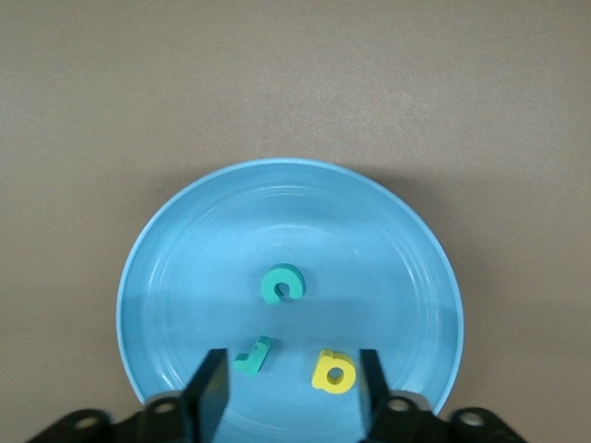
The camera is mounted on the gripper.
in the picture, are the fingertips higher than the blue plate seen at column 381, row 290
No.
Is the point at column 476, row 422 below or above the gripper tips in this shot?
The point at column 476, row 422 appears below the gripper tips in the shot.
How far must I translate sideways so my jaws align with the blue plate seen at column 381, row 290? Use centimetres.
The lateral move that lines the hand up with the blue plate seen at column 381, row 290 is 4.9 centimetres right.
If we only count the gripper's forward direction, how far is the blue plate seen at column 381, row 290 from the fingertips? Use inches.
Moving straight along its axis, the tool tip reaches the level of the blue plate seen at column 381, row 290 after 3.0 inches.
